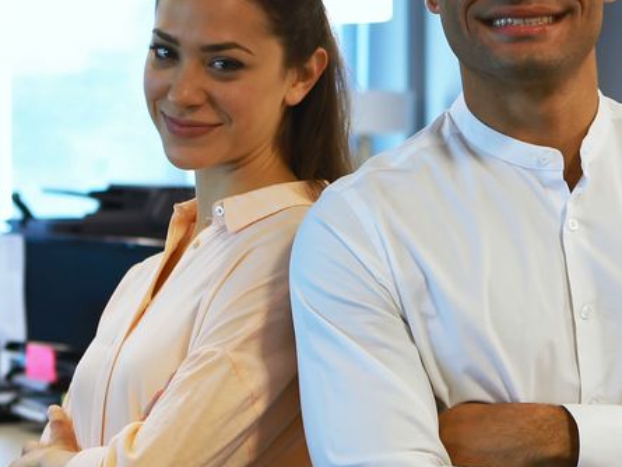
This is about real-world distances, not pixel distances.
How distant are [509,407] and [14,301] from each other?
3046 mm

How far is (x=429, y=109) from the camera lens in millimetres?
11848

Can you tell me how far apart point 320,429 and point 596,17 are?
20.5 inches

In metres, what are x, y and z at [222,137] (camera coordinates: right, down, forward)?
(-0.10, -0.11, 1.90)

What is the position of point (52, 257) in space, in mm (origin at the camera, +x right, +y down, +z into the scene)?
(-668, 64, 4263)

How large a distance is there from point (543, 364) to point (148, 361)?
47 centimetres

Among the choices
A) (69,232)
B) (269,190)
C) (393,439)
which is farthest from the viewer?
(69,232)

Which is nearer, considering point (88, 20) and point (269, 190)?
point (269, 190)

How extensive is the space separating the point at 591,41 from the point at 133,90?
10.3 metres

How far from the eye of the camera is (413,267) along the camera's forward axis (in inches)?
65.5

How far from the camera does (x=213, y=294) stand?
1849 mm

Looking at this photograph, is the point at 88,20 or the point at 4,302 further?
the point at 88,20

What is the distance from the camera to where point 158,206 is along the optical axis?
4.17 meters

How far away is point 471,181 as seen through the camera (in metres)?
1.72

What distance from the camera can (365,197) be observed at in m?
1.70

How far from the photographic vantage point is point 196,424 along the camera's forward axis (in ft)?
5.75

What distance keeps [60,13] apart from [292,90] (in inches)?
386

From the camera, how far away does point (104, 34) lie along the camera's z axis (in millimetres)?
11633

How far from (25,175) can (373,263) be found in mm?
10034

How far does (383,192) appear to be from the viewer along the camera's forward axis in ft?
5.62

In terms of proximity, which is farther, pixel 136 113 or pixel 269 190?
pixel 136 113

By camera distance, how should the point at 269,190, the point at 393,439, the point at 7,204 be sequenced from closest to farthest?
the point at 393,439 < the point at 269,190 < the point at 7,204

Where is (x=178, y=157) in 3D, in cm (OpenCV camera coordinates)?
(-16, -9, 192)
